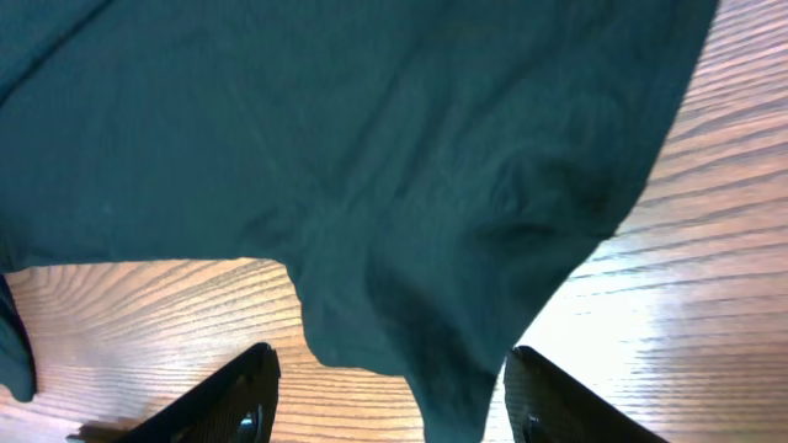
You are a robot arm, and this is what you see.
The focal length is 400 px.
Q1. Along the hand's own axes, what displacement gets it to the black cloth at (x=400, y=145) in inches? No need to be exact. Say it as you would aloud.
A1. right by zero inches, up by one inch, forward by five inches

